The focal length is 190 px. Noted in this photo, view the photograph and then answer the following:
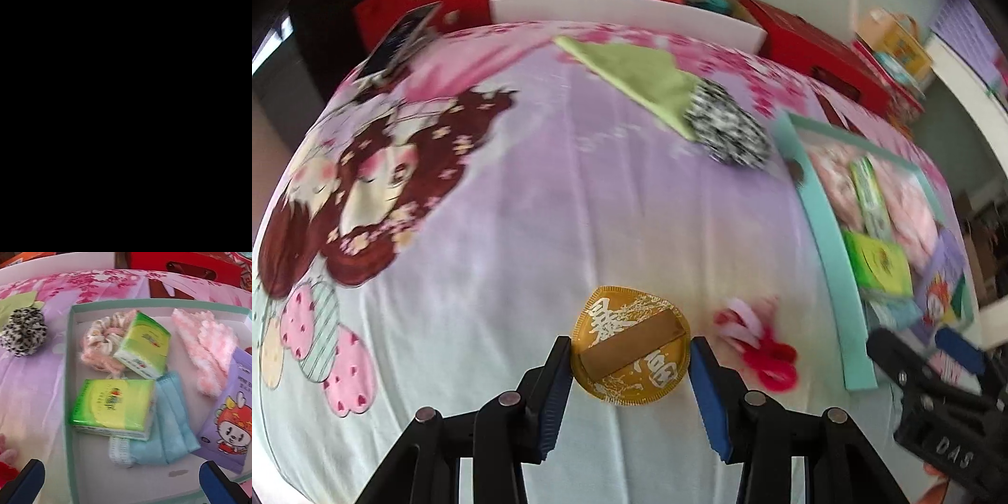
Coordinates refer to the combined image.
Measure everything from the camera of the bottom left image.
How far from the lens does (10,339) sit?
0.170 m

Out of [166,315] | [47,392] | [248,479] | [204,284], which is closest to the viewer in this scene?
[248,479]

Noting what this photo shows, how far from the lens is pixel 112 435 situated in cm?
14.2

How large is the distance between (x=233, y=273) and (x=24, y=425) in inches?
24.21

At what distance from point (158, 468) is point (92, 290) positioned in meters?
0.295

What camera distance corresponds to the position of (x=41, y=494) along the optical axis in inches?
4.91

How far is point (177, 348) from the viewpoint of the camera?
22.2cm

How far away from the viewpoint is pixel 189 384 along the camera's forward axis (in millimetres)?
193

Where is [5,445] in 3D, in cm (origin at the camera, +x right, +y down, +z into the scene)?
(-11.9, 6.2, 14.6)

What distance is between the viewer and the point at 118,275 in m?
0.338

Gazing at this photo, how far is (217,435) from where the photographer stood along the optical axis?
14.0 centimetres

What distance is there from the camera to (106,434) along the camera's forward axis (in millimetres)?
144

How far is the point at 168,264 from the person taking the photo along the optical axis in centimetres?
42.0

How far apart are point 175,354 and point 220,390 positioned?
75 millimetres

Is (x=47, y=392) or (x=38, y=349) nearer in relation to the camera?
(x=47, y=392)

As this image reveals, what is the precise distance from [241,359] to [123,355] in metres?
0.107

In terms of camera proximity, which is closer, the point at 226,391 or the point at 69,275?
the point at 226,391

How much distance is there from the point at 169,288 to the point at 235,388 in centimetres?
25.0

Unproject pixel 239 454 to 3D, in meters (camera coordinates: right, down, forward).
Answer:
(0.104, 0.065, 0.134)

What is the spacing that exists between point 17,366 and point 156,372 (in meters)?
0.164

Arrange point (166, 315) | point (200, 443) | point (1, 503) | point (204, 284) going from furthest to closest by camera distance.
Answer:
point (204, 284)
point (166, 315)
point (200, 443)
point (1, 503)

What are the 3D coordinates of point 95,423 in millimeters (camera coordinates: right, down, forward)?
(-23, 34, 135)

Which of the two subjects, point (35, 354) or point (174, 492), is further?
point (35, 354)
